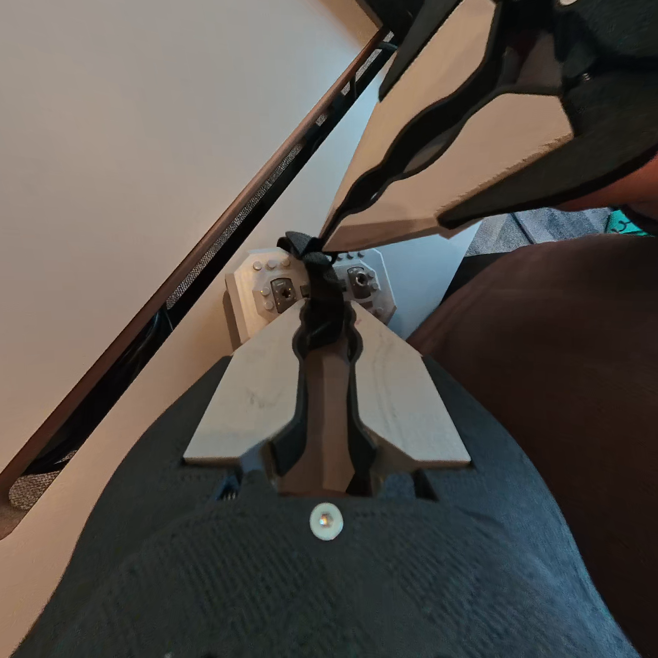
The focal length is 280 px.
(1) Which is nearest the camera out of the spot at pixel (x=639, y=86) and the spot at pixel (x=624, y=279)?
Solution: spot at pixel (x=639, y=86)
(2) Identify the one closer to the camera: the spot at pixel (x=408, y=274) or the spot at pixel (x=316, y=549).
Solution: spot at pixel (x=316, y=549)
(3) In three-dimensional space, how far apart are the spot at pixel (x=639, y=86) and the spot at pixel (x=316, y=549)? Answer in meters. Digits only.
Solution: 0.127
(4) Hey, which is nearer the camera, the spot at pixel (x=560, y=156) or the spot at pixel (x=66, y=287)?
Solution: spot at pixel (x=560, y=156)
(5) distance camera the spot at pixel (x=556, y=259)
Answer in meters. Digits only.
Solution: 0.191
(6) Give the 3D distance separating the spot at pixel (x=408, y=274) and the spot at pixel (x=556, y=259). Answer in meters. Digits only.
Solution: 0.100
